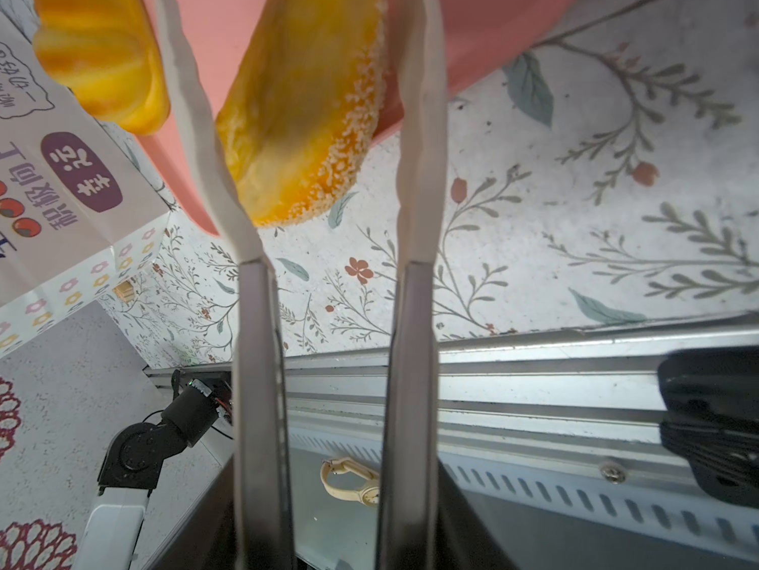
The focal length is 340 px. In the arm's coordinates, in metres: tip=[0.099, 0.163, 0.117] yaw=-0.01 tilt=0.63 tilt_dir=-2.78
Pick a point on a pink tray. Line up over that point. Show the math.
Pink tray: pixel (502, 4)
Where the gripper would land: (458, 248)
Gap right in the picture: about -0.006 m (as if seen from straight overhead; perspective puts the point's pixel right of the landing spot)
Gap up in the picture: about 0.090 m
Picture right, in the arm's axes = (cos(yaw), sin(yaw)) = (cos(-0.01), sin(-0.01)) = (1.000, -0.010)
Picture up, in the arm's axes = (-sin(yaw), cos(yaw)) = (0.010, 1.000)
Move = gap right * picture right + gap up * picture up = -0.006 * (1.000, -0.010) + 0.090 * (0.010, 1.000) = (-0.005, 0.090) m
New position = tip + move = (0.099, 0.163) + (-0.005, 0.090) = (0.094, 0.253) m
Distance to move = sqrt((-0.005)^2 + 0.090^2) = 0.090 m
Lined up before moving (within 0.02 m)? 0.090 >= 0.02, so no
